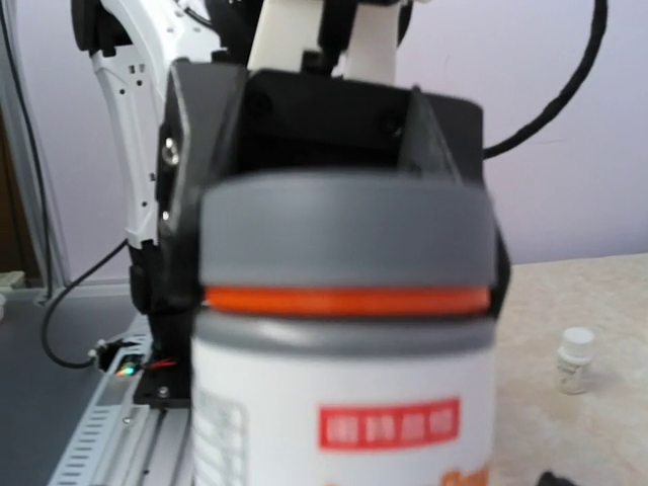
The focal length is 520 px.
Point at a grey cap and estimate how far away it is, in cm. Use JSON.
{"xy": [316, 230], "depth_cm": 6.5}
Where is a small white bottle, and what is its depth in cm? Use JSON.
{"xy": [577, 346], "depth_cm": 45.3}
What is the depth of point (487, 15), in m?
0.662
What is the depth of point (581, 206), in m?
0.780
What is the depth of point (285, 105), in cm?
14.8
